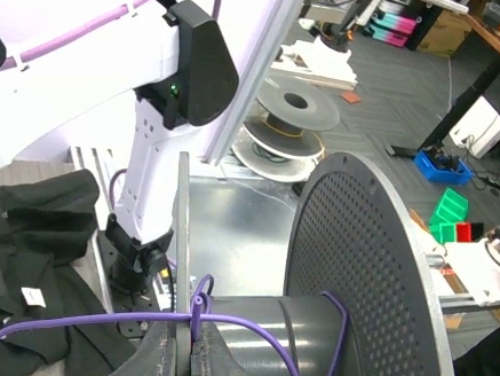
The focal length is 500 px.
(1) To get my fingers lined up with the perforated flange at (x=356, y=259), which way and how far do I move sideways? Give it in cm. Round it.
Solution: right 6
